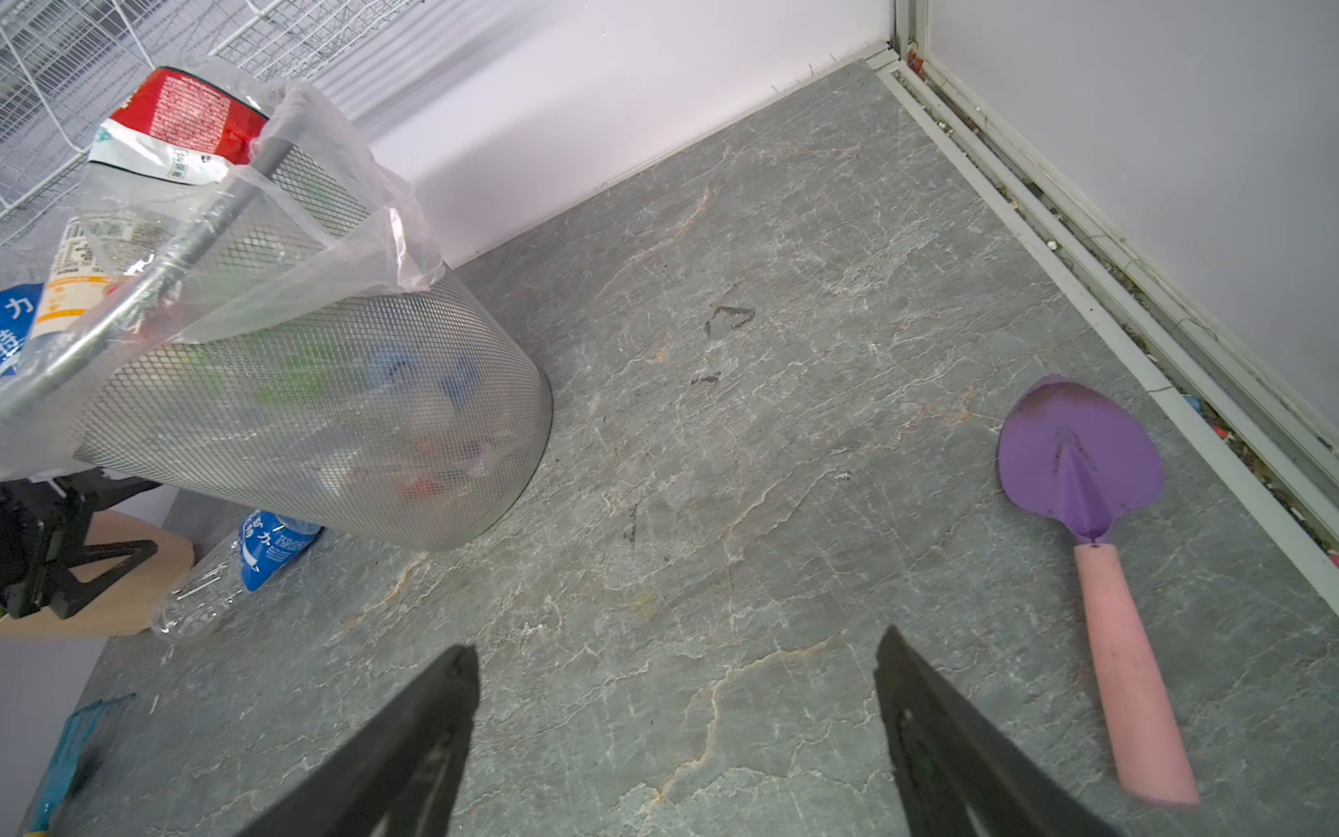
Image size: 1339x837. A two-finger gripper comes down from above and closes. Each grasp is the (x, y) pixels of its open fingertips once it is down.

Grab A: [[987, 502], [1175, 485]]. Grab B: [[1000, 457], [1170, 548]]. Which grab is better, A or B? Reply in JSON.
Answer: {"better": "A", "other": "slips"}

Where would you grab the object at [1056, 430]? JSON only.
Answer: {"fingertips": [[1044, 550], [1126, 559]]}

